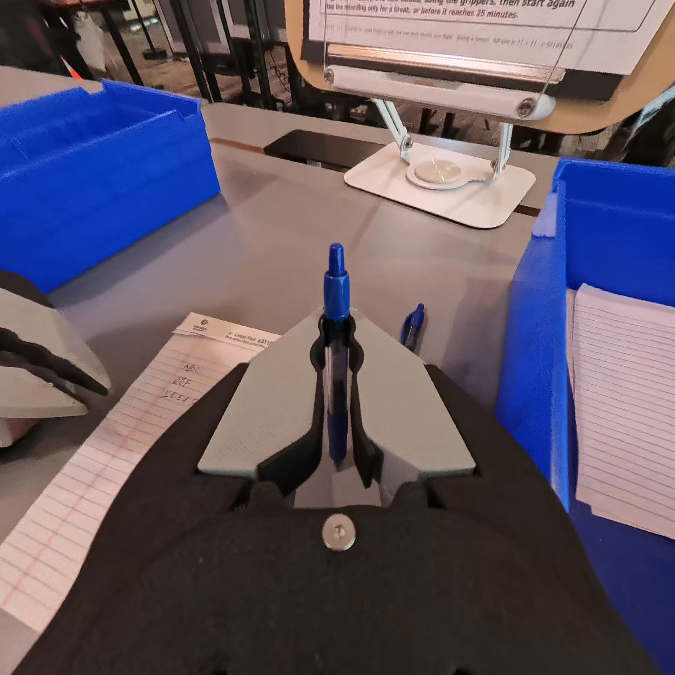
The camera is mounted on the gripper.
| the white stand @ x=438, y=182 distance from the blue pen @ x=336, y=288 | 350mm |
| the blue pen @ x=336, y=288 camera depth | 110mm |
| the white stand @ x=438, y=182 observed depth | 374mm |
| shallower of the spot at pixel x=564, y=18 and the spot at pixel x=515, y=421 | The spot at pixel x=515, y=421 |
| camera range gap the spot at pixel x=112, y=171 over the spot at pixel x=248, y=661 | 248mm |
